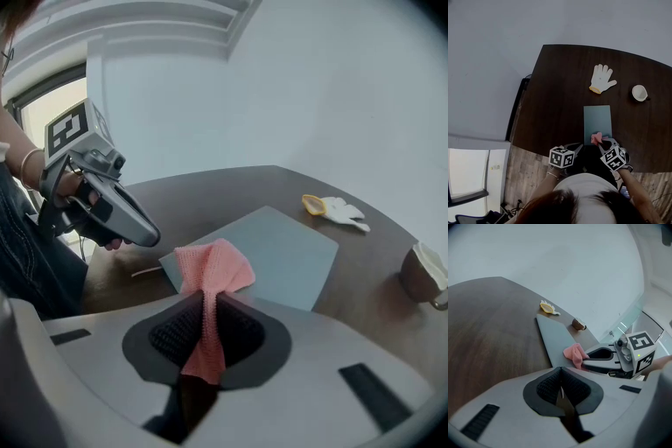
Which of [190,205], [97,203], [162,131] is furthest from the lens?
[162,131]

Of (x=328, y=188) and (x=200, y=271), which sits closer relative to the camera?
(x=200, y=271)

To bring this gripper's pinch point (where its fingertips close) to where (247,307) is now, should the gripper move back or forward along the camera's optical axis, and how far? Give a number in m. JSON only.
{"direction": "back", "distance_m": 0.030}

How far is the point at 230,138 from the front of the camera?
3.438 feet

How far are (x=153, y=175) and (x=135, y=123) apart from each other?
437 mm

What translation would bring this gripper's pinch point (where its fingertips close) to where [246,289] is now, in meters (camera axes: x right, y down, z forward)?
(0.044, 0.016, 0.029)

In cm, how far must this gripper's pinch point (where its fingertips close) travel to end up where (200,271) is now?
1.5

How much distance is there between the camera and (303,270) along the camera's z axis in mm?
149

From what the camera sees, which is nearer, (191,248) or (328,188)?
(191,248)

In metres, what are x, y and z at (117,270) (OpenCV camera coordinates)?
(-0.145, 0.065, 0.141)

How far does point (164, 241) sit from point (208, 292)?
0.128 metres

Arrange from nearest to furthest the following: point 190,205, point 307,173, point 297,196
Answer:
point 190,205 → point 297,196 → point 307,173

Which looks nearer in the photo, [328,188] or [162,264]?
[162,264]

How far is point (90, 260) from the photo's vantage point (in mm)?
156

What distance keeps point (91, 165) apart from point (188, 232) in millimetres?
166

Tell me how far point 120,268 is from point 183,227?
0.123 meters

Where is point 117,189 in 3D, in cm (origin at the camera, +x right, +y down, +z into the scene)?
(-14.1, -4.7, 14.0)

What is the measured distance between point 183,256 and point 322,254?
7.33 inches

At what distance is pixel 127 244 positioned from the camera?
0.599ft

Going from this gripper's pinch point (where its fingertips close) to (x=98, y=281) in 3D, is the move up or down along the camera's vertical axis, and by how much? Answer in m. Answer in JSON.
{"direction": "down", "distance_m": 0.024}

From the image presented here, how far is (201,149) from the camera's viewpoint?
40.00 inches

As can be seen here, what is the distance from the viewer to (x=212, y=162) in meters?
1.111

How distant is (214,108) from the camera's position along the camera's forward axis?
0.887 meters

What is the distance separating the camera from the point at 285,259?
0.163 m

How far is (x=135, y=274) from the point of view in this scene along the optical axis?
0.140 m

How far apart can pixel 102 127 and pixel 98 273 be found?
115.6 centimetres

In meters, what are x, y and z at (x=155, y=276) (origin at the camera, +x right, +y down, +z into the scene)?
(-0.083, 0.066, 0.142)
